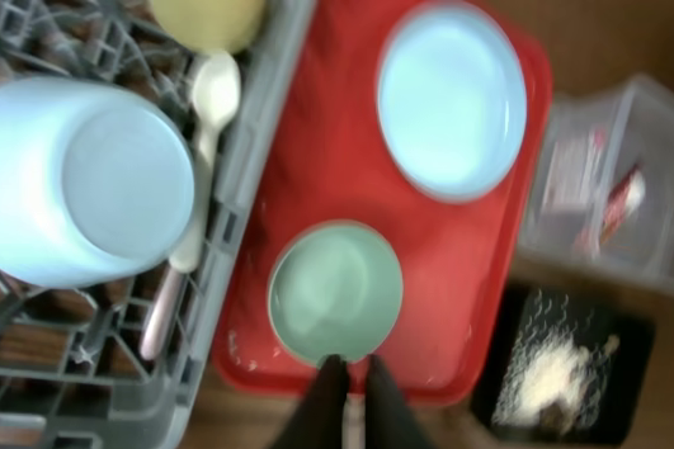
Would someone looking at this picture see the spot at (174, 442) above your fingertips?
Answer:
No.
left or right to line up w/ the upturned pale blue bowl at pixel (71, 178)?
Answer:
Left, judging by the image.
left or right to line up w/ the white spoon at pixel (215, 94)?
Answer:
Left, judging by the image.
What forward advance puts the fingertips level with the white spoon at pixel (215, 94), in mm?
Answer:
Estimated 236 mm.
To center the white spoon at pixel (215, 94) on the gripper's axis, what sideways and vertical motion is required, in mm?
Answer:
Shift 103 mm to the left and 30 mm up.
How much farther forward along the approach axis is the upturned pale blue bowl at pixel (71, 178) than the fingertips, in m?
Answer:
0.109 m more.
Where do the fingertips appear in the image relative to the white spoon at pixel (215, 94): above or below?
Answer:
In the image, the fingertips are below the white spoon at pixel (215, 94).
